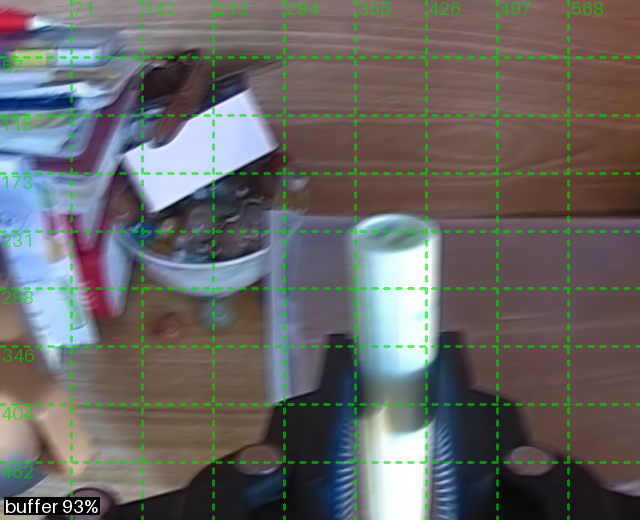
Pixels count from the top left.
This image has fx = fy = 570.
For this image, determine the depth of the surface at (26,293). approx. 25.7 centimetres
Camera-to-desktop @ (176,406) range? approx. 27.8 centimetres
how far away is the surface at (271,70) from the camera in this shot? approx. 32.9 centimetres
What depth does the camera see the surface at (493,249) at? approx. 29.3 centimetres
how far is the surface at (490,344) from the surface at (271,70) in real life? approx. 20.8 centimetres
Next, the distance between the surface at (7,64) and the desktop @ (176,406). approx. 19.5 centimetres
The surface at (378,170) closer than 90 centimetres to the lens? yes
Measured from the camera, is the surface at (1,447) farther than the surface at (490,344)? no
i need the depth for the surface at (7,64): approx. 25.2 centimetres
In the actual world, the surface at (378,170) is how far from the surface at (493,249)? approx. 11.8 centimetres
